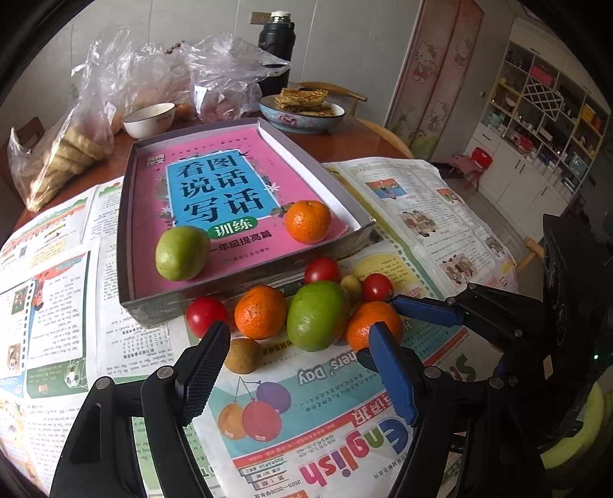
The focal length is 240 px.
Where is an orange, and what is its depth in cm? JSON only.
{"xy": [307, 221], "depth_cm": 19.9}
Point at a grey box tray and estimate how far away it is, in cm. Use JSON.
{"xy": [127, 238], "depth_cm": 18.2}
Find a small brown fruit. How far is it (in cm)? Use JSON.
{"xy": [243, 354], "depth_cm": 14.1}
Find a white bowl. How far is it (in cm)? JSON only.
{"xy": [149, 121], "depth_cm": 30.9}
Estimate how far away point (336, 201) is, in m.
0.26
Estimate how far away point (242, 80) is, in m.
0.34
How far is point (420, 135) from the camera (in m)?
1.71
